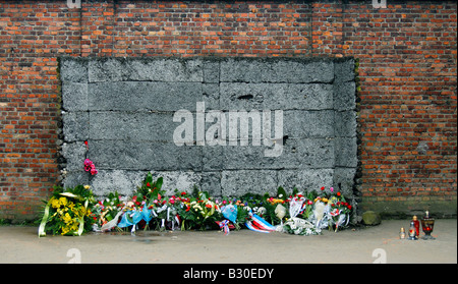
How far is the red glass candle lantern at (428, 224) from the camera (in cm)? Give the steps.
Edges: (427, 210), (427, 239)
Real size ~ 39.6 cm
Apparent size = 239 - 210 = 29 px
Focal length ~ 490 px
Depth = focal length * real size / apparent size = 490 * 39.6 / 29 = 669.1 cm
